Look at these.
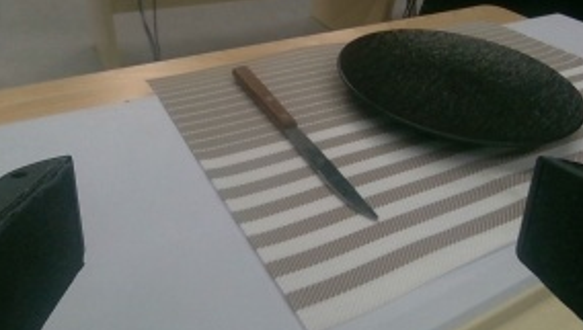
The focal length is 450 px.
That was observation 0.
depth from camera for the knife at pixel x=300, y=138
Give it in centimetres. The distance from the camera to the knife at pixel x=300, y=138 is 34.8 cm.
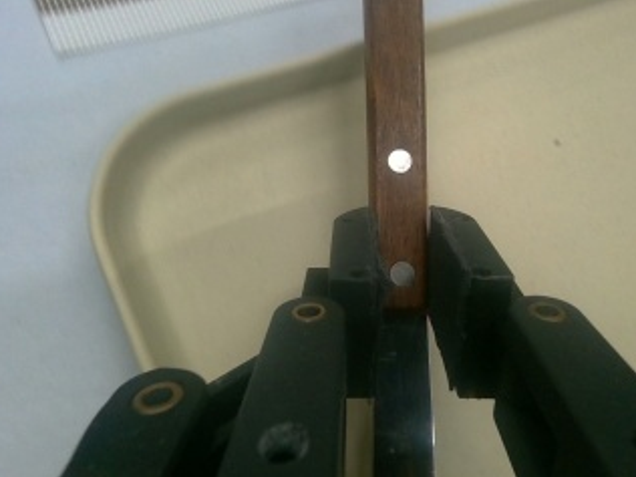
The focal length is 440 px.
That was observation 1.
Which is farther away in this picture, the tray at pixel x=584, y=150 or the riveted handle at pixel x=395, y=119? Of the tray at pixel x=584, y=150 and the riveted handle at pixel x=395, y=119, the more remote from the camera is the tray.
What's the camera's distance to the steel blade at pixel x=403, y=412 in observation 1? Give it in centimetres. The estimated depth of the steel blade at pixel x=403, y=412 in observation 1 from the camera is 8.9 cm.
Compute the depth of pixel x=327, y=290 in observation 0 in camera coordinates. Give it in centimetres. Seen from the camera, pixel x=327, y=290 in observation 0 lies at a depth of 24.5 cm.
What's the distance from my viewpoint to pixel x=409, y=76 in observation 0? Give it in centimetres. The camera sees pixel x=409, y=76 in observation 0 at a depth of 43.3 cm.
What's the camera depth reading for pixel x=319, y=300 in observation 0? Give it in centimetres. The camera is separated from pixel x=319, y=300 in observation 0 by 23.9 cm.
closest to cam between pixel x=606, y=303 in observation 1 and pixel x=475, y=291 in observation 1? Between pixel x=606, y=303 in observation 1 and pixel x=475, y=291 in observation 1, the lens is nearest to pixel x=475, y=291 in observation 1.
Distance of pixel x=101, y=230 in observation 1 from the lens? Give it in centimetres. The depth of pixel x=101, y=230 in observation 1 is 10.8 cm.
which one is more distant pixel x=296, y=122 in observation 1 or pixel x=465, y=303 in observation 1 Checking pixel x=296, y=122 in observation 1 against pixel x=465, y=303 in observation 1, the farther from the camera turns out to be pixel x=296, y=122 in observation 1.
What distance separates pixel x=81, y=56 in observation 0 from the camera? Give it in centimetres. In camera coordinates, pixel x=81, y=56 in observation 0 has a depth of 185.7 cm.
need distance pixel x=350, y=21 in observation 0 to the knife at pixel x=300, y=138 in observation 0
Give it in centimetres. The estimated distance from the knife at pixel x=300, y=138 in observation 0 to pixel x=350, y=21 in observation 0 is 196.6 cm.
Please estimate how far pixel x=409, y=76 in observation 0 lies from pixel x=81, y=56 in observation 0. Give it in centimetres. Measured point to point, pixel x=409, y=76 in observation 0 and pixel x=81, y=56 in observation 0 are 179.6 cm apart.
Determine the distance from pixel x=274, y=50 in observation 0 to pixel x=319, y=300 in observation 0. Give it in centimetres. The straight-line distance between pixel x=274, y=50 in observation 0 and pixel x=319, y=300 in observation 0 is 35.8 cm.
